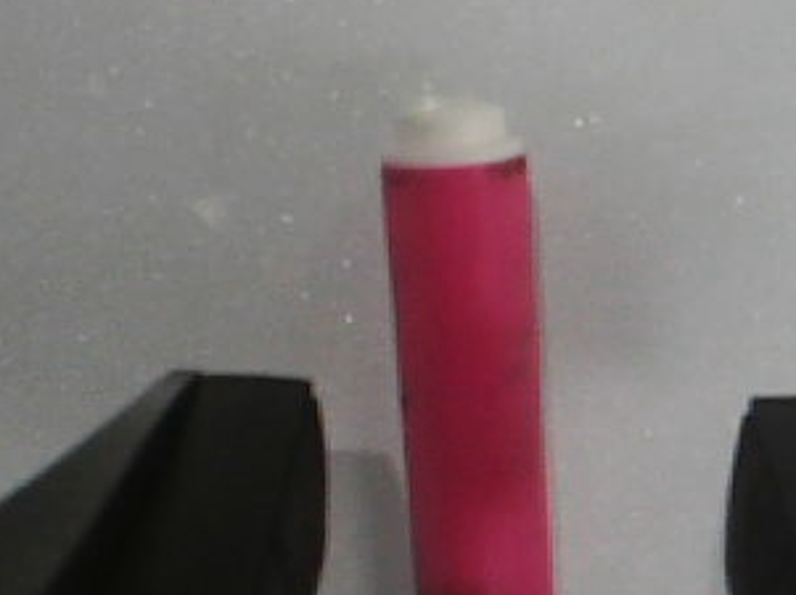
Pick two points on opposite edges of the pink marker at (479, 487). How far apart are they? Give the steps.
Real span ≈ 1.5 cm
Edges: (412, 491), (549, 483)
Apparent span = √((549 − 412)² + (491 − 483)²) = 137 px
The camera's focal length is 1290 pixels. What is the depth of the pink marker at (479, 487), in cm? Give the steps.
Depth = focal length × real span / apparent span = 1290 × 1.5 / 137 = 14.1 cm
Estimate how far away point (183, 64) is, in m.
0.144
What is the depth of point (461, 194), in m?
0.131
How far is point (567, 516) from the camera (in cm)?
15.3
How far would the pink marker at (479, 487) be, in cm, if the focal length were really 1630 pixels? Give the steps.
Depth = focal length × real span / apparent span = 1630 × 1.5 / 137 = 17.8 cm
